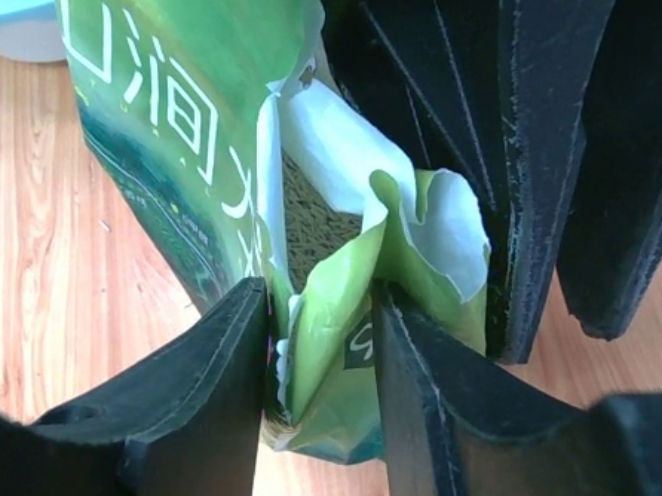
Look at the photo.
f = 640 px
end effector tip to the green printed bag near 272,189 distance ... 0.035m
